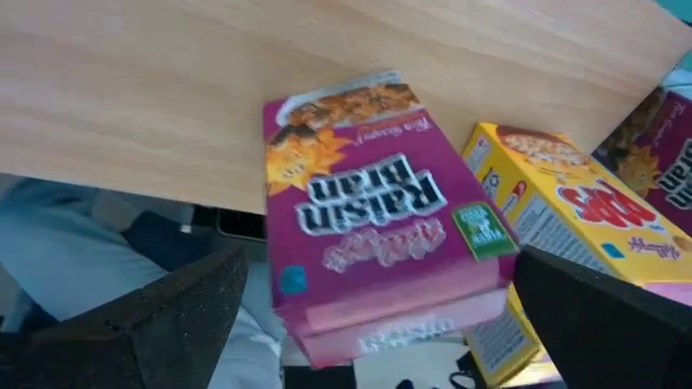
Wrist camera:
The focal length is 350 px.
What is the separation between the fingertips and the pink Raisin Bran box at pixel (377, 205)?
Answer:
1.8 centimetres
